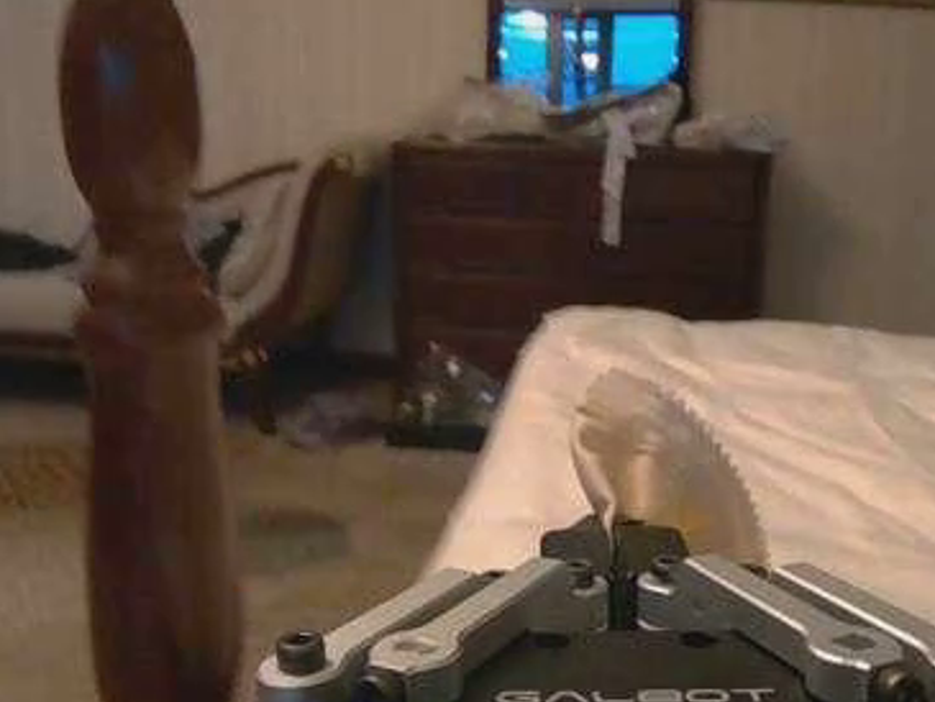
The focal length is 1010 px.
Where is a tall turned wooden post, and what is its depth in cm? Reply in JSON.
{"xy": [149, 326], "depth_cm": 60.7}
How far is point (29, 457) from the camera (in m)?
2.80
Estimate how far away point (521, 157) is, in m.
3.14
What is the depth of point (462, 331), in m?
3.25
